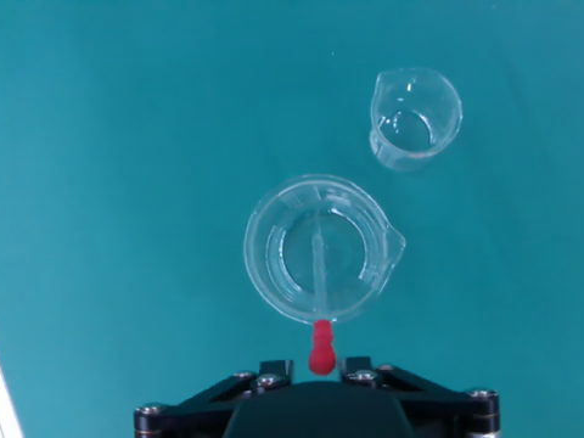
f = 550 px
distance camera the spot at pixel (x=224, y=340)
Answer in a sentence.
The spot at pixel (x=224, y=340) is at a depth of 43.1 cm.

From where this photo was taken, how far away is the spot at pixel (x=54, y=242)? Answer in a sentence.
The z-distance from the camera to the spot at pixel (x=54, y=242) is 45.3 cm.

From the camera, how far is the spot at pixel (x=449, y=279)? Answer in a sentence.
From where the picture was taken, the spot at pixel (x=449, y=279) is about 41.7 cm away.

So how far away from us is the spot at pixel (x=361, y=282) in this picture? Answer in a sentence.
The distance from the camera to the spot at pixel (x=361, y=282) comes out to 42.3 cm.

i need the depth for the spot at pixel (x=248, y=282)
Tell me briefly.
The spot at pixel (x=248, y=282) sits 43.3 cm from the camera.

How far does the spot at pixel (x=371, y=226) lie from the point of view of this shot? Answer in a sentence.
The distance from the camera to the spot at pixel (x=371, y=226) is 42.4 cm.

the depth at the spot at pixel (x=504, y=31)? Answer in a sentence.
The spot at pixel (x=504, y=31) lies at roughly 42.9 cm from the camera.

